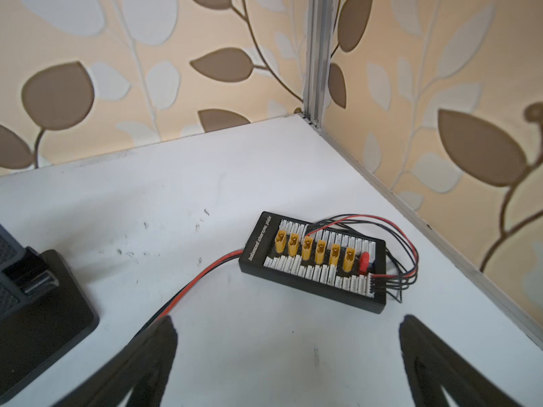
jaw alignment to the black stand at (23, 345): 209 mm left / 92 mm down
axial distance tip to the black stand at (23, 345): 53 mm
